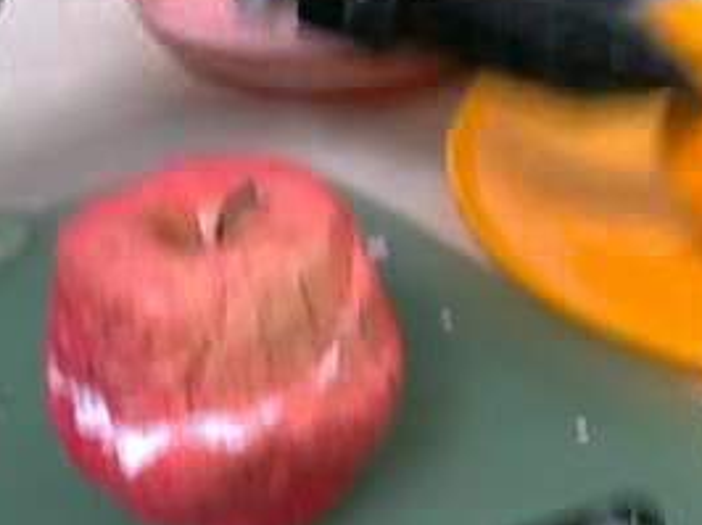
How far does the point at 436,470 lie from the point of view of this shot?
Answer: Approximately 23.7 centimeters.
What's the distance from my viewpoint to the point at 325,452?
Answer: Looks like 20.3 centimeters.
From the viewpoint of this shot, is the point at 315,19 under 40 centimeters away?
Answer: Yes
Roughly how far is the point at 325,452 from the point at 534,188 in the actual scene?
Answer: Straight line: 14.4 centimeters.
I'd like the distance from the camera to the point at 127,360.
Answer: I'd say 19.1 centimeters.
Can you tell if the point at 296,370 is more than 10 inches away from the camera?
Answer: No
